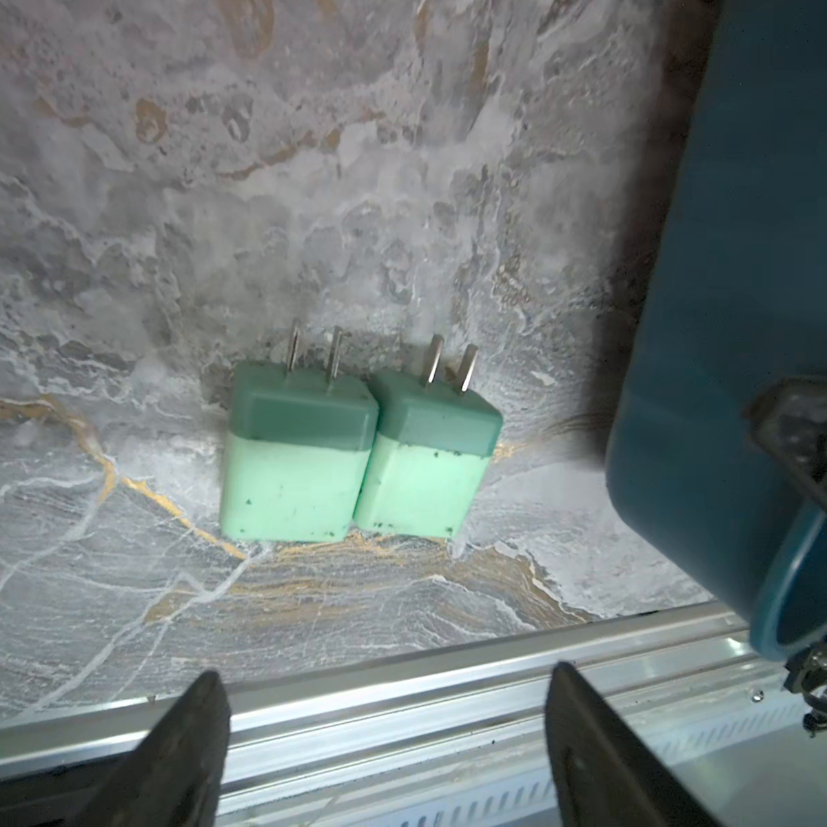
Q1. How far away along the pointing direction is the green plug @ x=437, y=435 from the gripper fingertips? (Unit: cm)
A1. 6.1 cm

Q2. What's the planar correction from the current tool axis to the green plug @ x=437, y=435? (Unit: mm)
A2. Right by 15 mm, up by 21 mm

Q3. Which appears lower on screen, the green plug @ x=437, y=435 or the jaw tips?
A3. The jaw tips

